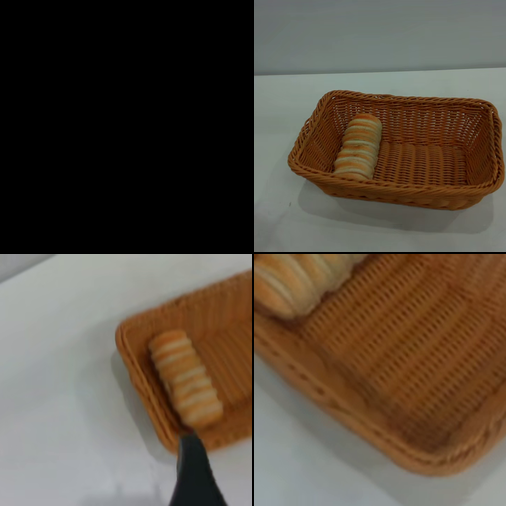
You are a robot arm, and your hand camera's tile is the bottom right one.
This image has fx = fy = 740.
Find the depth of point column 453, row 396. Tell me briefly.
Answer: The depth is 21.9 inches.
Compute the depth of point column 488, row 271 in camera coordinates. Tell me briefly.
Answer: 22.4 inches or so.
distance camera point column 466, row 313
Tell me briefly.
Answer: Somewhere near 23.1 inches.
Under 40 inches from the camera, point column 335, row 485? Reply YES or NO.
Answer: YES
Report the depth value at point column 357, row 323. Tell me briefly.
Answer: About 22.8 inches.
how far away is point column 449, row 441 from the camera in this shot
Tell me briefly.
Answer: The camera is 21.2 inches from point column 449, row 441.
what depth is point column 423, row 359 at
Tell me briefly.
Answer: I'd estimate 22.4 inches.
